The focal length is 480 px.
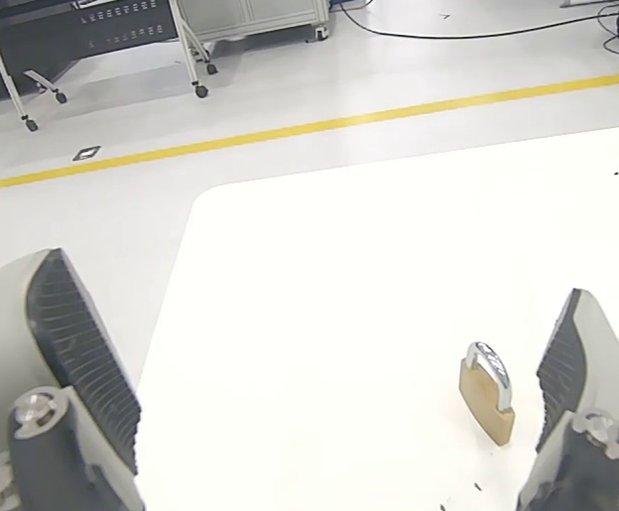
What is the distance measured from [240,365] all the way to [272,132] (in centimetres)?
212.1

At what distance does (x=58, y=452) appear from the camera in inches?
3.02

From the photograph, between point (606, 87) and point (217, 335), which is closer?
point (217, 335)

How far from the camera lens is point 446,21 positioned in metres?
3.01

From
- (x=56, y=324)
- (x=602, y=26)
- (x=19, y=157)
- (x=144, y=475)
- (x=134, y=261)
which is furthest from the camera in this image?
(x=19, y=157)

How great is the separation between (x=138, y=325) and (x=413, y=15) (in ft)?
9.17

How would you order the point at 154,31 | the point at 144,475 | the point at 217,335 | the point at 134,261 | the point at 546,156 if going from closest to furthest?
1. the point at 144,475
2. the point at 217,335
3. the point at 546,156
4. the point at 134,261
5. the point at 154,31

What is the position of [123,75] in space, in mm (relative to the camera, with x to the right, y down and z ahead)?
(-1308, -1263, 3409)

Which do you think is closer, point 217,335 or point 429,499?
point 429,499

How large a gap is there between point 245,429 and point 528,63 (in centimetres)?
255.9

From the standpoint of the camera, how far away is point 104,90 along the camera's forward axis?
3.24m

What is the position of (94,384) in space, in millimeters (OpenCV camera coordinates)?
(-44, 26, 98)

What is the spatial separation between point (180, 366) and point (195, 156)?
80.28 inches

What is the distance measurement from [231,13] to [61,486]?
12.433ft

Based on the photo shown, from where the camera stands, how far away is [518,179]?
1.466ft

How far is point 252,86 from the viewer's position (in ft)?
9.28

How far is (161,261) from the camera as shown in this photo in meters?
1.75

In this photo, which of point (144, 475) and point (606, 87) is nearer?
point (144, 475)

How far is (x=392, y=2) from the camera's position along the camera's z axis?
346.3 cm

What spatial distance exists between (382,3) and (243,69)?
1268 mm

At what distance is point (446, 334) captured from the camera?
336 millimetres

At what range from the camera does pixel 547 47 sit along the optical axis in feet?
7.95

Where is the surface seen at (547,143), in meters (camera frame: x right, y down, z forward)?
(0.247, -0.117, 0.480)
